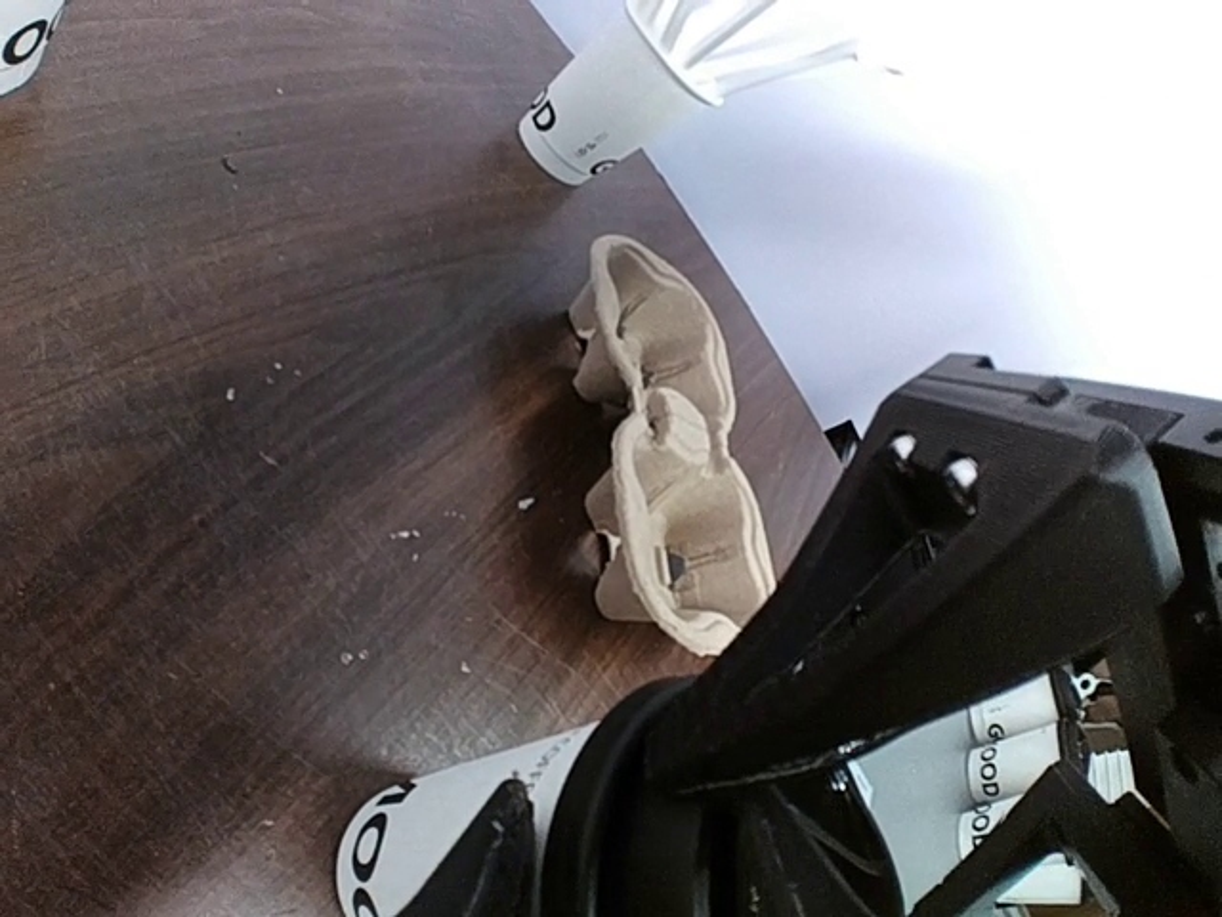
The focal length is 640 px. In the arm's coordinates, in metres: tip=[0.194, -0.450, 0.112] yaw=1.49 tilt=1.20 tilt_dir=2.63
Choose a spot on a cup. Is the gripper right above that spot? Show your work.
Cup: at (617, 94)
Where the gripper would land: (635, 810)
Gap right in the image: about 0.026 m, after correcting for the viewing angle (in raw pixels, the point is left of the landing spot)
Gap up in the image: about 0.361 m
Image right, in the arm's axes = (cos(yaw), sin(yaw)) = (cos(1.49), sin(1.49)) = (0.081, 0.997)
Image up, in the arm's axes = (-sin(yaw), cos(yaw)) = (-0.997, 0.081)
Move = gap right * image right + gap up * image up = 0.026 * (0.081, 0.997) + 0.361 * (-0.997, 0.081) = (-0.358, 0.055) m
New position = tip + move = (0.194, -0.450) + (-0.358, 0.055) = (-0.164, -0.395) m
Distance to move = sqrt((-0.358)^2 + 0.055^2) = 0.362 m
Lined up (within 0.02 m)? 0.362 >= 0.02, so no
